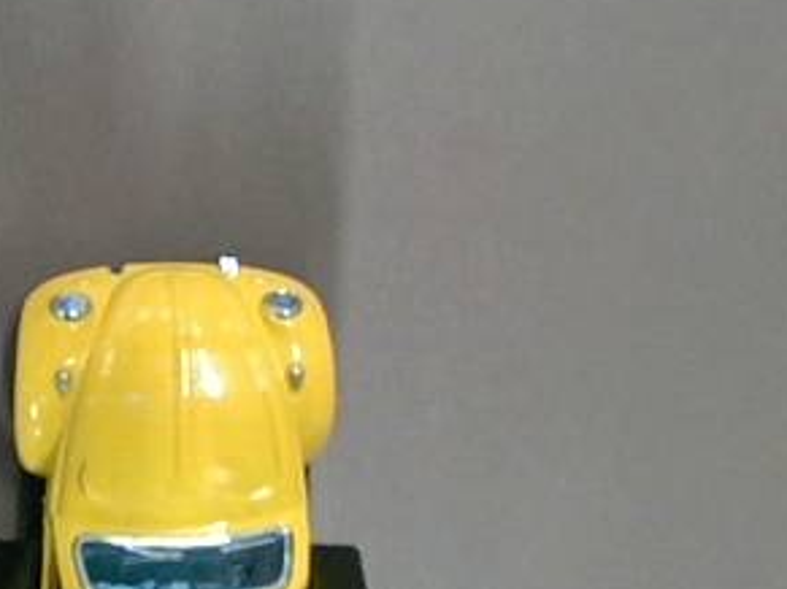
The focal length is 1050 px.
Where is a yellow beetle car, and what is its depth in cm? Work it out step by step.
Pixel: (177, 382)
Edges: (44, 563), (309, 563)
Size in the image = 309 - 44 = 265 px
True size ≈ 3.7 cm
Depth = focal length * true size / size in the image = 1050 * 3.7 / 265 = 14.7 cm
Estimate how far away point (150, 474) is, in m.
0.141
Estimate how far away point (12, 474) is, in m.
0.167
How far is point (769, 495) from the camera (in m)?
0.191
